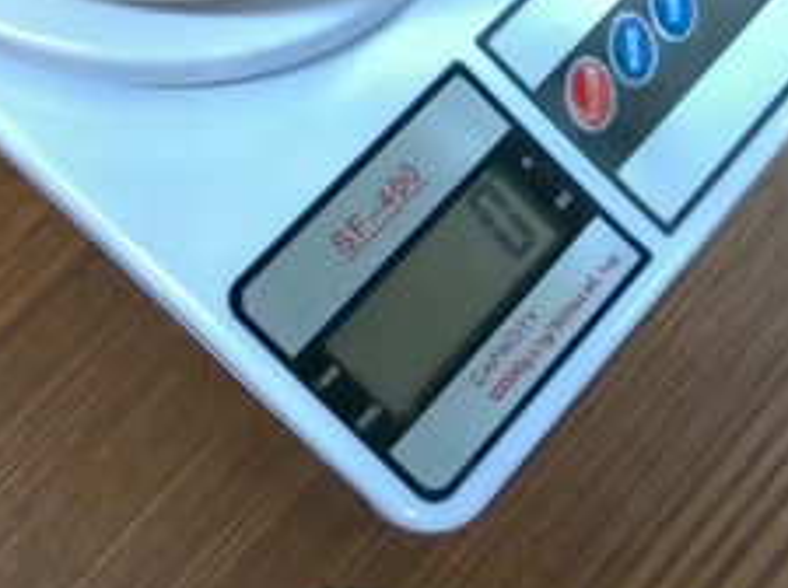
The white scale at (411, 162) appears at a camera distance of 22.0 centimeters.
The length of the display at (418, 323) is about 5.0 centimeters.
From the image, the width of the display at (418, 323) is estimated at 2.1 centimeters.
